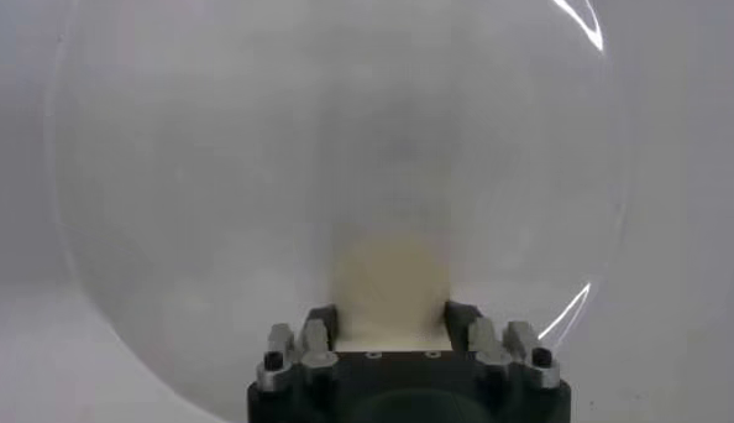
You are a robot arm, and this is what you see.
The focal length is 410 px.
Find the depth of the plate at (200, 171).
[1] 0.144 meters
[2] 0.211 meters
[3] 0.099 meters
[2] 0.211 meters
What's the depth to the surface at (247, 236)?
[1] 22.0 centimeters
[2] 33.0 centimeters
[1] 22.0 centimeters
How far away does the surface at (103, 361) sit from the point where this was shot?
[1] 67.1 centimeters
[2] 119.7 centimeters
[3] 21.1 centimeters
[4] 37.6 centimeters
[3] 21.1 centimeters
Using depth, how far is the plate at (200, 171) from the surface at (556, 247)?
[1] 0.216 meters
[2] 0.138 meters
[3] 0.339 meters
[1] 0.216 meters
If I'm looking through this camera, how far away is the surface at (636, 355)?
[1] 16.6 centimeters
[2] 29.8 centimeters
[2] 29.8 centimeters
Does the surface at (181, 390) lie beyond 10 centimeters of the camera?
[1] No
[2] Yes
[2] Yes
